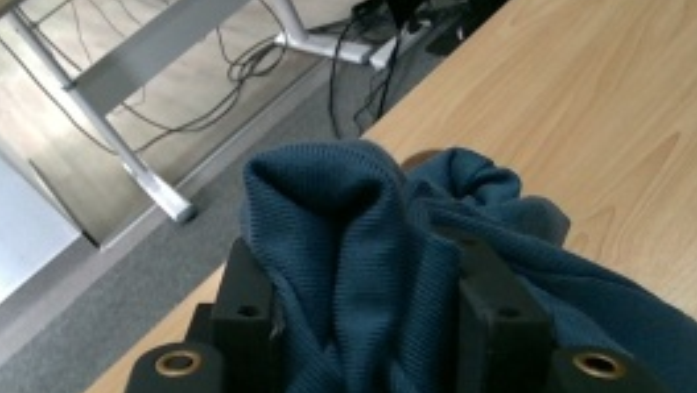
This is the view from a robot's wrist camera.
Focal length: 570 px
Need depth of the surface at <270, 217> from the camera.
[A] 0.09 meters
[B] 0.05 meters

A

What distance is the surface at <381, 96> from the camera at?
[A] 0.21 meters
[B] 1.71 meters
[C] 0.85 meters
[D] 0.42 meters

B

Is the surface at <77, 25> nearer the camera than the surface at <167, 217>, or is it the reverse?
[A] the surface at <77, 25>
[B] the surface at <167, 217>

B

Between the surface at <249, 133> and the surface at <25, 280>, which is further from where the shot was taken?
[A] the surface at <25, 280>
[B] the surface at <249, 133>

B

